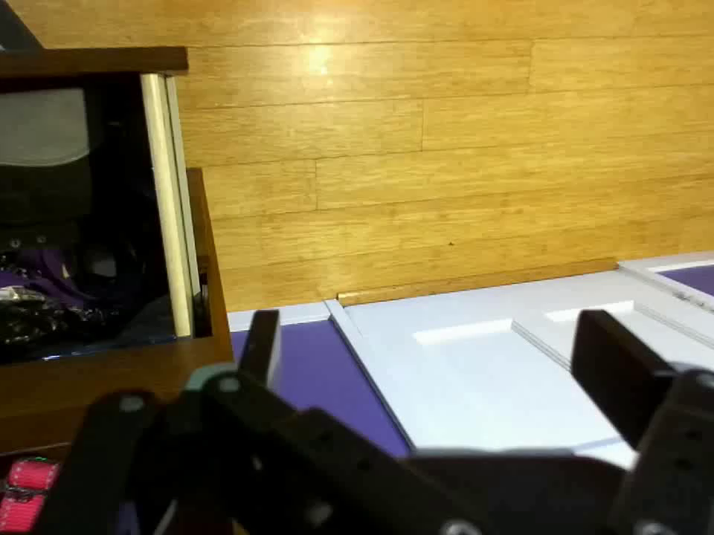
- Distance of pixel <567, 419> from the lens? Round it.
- 107 centimetres
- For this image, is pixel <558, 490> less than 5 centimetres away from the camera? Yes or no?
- no
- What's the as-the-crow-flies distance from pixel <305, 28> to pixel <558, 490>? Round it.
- 138 centimetres
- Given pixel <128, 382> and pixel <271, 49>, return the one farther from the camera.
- pixel <271, 49>
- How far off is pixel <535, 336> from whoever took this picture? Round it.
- 140 centimetres
